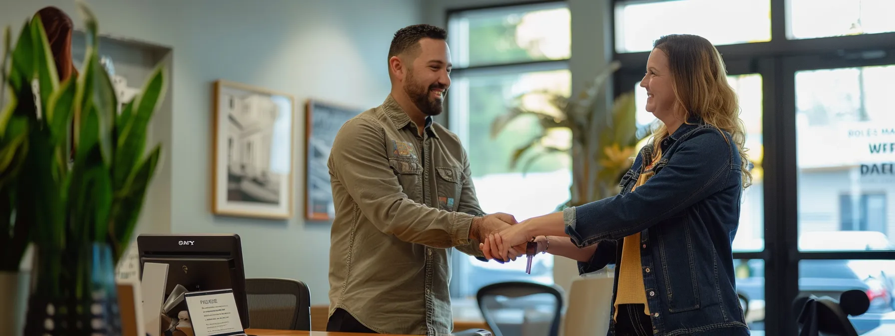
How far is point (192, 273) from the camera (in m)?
2.170
